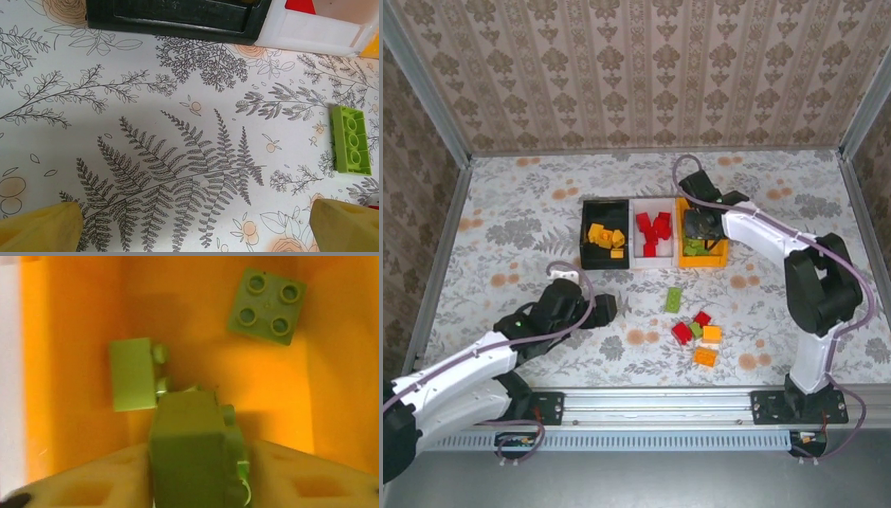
Distance from the end of the fingers to the upright light-green block at (197, 458), please. [inches]
~0.7 in

